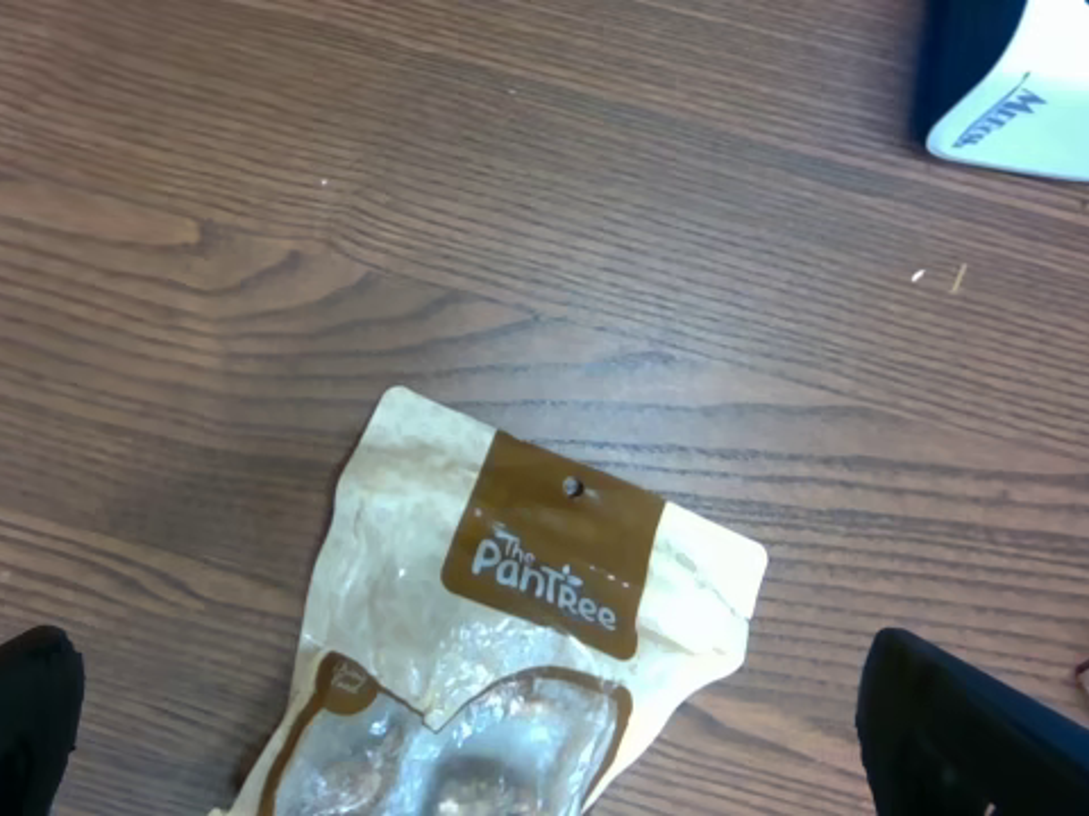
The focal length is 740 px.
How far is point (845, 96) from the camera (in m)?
0.296
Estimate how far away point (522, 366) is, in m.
0.284
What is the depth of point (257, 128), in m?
0.288
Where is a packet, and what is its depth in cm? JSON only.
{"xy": [532, 599], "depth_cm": 26.9}
